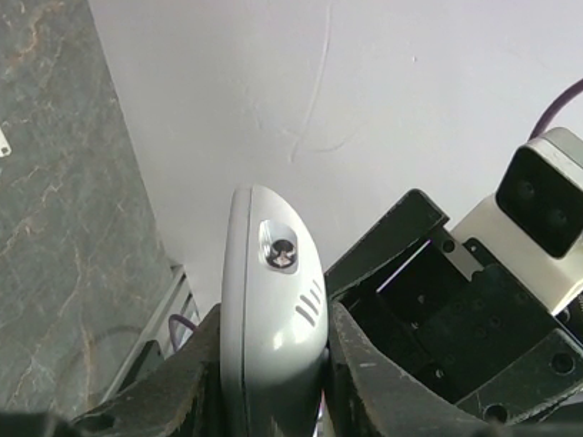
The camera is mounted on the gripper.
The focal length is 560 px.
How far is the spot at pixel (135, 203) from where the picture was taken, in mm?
Roughly 656 mm from the viewpoint.
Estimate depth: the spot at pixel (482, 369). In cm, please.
That's 23.3 cm.
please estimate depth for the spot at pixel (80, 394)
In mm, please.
The spot at pixel (80, 394) sits about 420 mm away.
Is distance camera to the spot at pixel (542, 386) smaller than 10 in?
yep
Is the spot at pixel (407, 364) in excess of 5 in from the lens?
yep
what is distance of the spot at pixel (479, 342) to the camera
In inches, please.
It's roughly 9.4 in from the lens.
